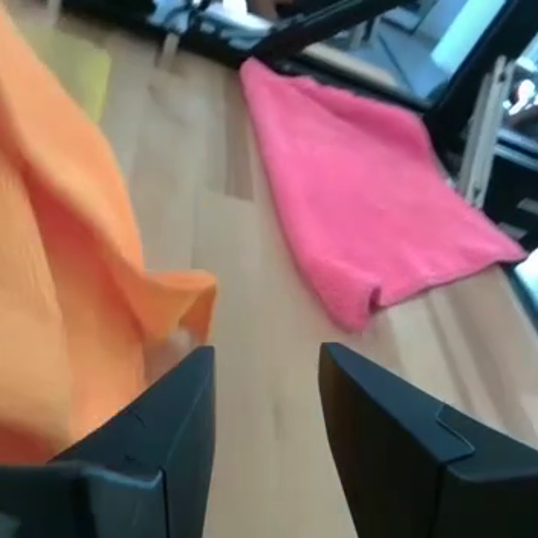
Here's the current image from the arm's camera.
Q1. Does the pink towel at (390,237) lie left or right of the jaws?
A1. Right.

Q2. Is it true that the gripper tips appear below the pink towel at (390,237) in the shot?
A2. Yes.

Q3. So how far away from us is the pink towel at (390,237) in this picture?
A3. 14.7 in.

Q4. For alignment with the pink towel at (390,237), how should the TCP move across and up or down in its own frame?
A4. 4.6 in right, 1.6 in down.

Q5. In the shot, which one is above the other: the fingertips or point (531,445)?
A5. The fingertips.

